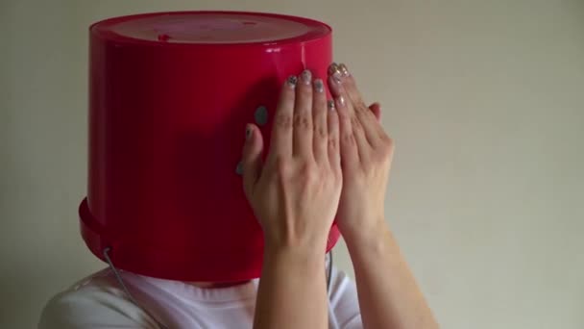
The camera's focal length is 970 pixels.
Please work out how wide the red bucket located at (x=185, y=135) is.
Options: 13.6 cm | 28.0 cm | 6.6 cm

28.0 cm

